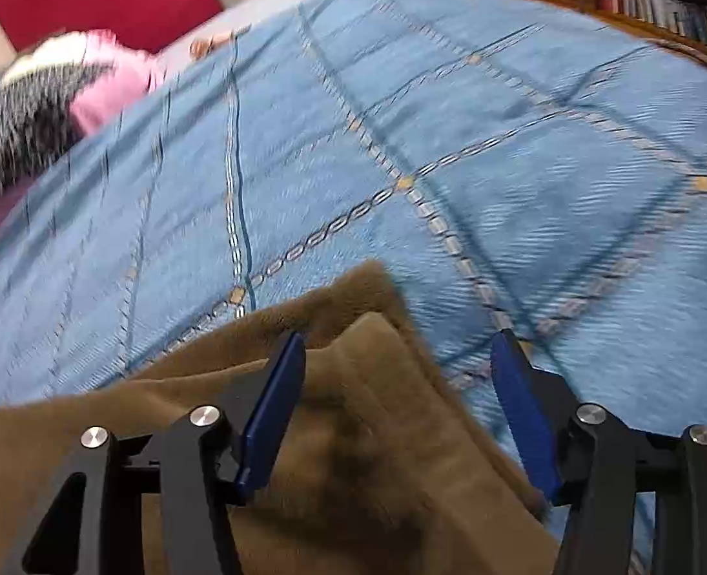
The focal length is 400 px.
### Straight-line distance, the surface at (150,46) to the surface at (496,517)?
Roughly 3565 mm.

### In the actual world, the surface at (289,509) is how far from the surface at (588,23)?
474 mm

### When you look at this picture and think about how far things are from the camera, which would you say is nearer, the surface at (526,191) or the surface at (496,517)?
The surface at (496,517) is in front.

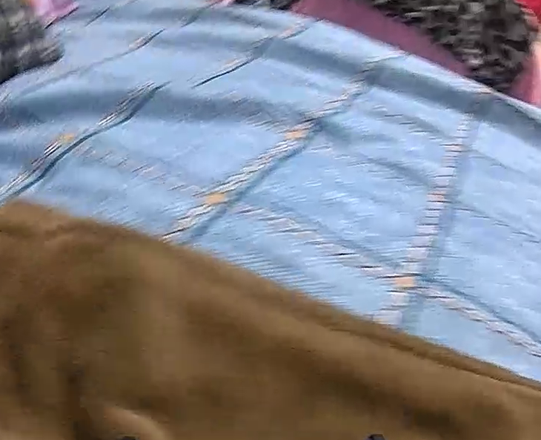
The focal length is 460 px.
### Straight-line distance, the surface at (111,373) to the surface at (488,53)?
Roughly 965 mm.

### In the actual world, the surface at (19,207) is how far from the surface at (284,147)?
223 mm

### When you look at this picture and think about how far things are from the camera, which would you say is nearer, the surface at (19,207) or the surface at (386,27)?
The surface at (19,207) is in front.

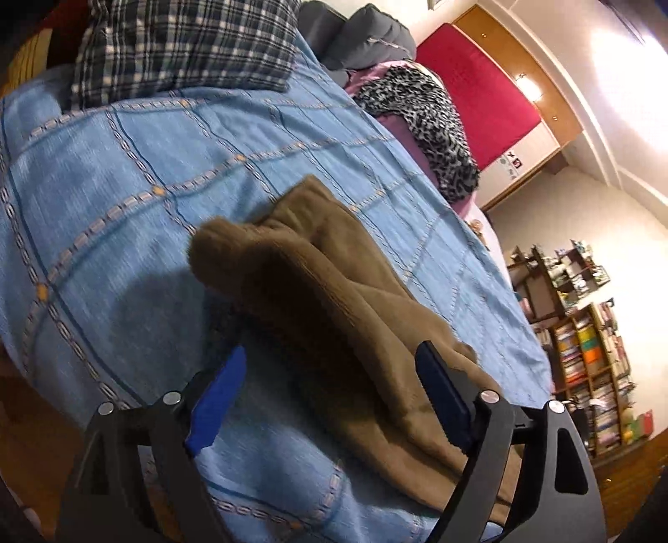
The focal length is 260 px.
### Straight-line distance, the surface at (464,211) to the surface at (432,259)?
Roughly 702 mm.

### In the actual world, the surface at (456,217) is how far from the surface at (333,227)?
552 mm

### When you look at this picture and think about how far things are from the camera, which would you say is nearer, the surface at (456,117) or the surface at (168,330)?
The surface at (168,330) is in front.

